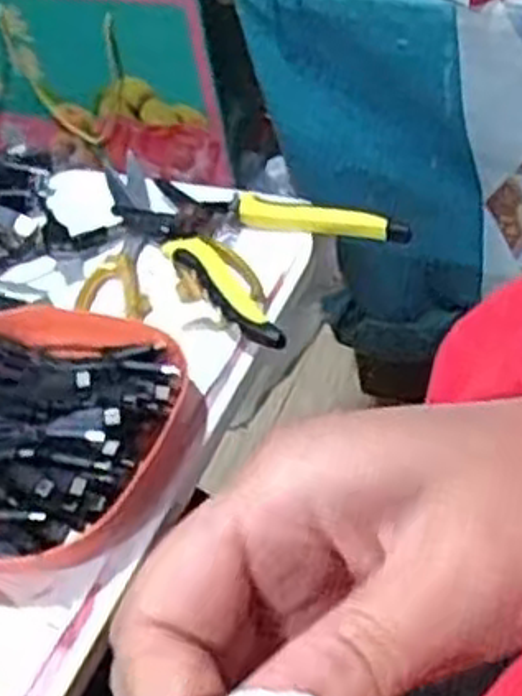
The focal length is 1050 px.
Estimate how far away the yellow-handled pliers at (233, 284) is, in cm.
58.9
